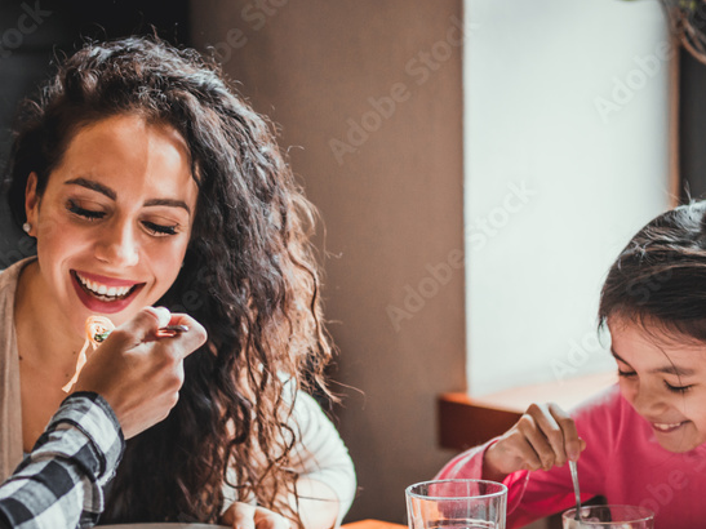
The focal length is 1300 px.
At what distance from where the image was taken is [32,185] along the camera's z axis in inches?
68.3

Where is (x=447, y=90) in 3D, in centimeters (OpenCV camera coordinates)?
(17, -32, 237)

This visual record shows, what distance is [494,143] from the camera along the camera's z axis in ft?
7.88

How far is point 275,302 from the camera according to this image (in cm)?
179

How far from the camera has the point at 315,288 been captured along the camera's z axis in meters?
1.88

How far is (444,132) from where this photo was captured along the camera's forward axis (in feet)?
7.86

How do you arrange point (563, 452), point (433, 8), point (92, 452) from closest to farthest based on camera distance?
point (92, 452) → point (563, 452) → point (433, 8)

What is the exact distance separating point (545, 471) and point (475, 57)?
2.91 feet

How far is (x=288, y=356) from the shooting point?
5.92 feet

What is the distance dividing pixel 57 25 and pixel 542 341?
4.04 feet

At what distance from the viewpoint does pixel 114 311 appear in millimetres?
1633

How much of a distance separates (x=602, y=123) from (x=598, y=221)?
191 millimetres

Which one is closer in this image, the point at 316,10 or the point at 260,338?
the point at 260,338

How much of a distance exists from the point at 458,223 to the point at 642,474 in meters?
0.74

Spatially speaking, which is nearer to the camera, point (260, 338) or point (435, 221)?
point (260, 338)

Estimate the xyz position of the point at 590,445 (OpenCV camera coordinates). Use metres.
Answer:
(0.33, 0.25, 1.83)

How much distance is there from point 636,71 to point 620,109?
82 mm

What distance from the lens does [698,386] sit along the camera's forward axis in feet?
5.26

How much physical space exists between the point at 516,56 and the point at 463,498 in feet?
4.47

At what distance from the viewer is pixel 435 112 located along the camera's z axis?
2.40 m

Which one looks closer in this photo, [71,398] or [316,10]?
[71,398]

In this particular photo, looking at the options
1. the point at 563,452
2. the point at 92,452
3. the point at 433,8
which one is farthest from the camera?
the point at 433,8

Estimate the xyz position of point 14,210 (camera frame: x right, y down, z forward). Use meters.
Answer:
(-0.48, -0.08, 1.84)
